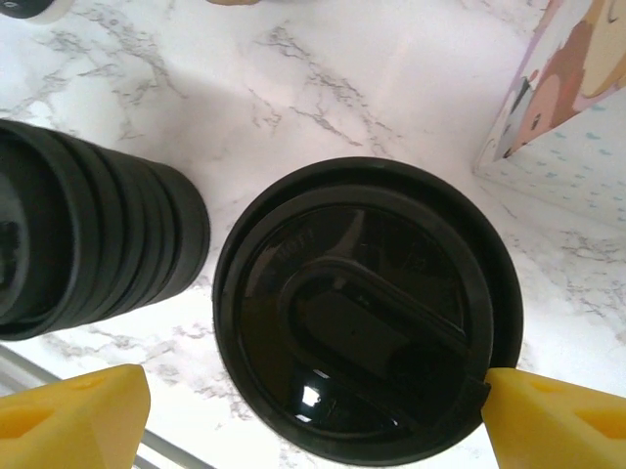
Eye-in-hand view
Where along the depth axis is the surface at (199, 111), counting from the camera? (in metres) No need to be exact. 0.24 m.
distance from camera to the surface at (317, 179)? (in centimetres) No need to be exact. 11 cm.
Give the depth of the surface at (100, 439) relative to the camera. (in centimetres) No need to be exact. 7 cm.
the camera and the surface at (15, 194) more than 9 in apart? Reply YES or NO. NO.
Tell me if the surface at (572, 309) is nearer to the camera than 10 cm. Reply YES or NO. NO.
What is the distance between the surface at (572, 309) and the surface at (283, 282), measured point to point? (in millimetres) 173 mm.
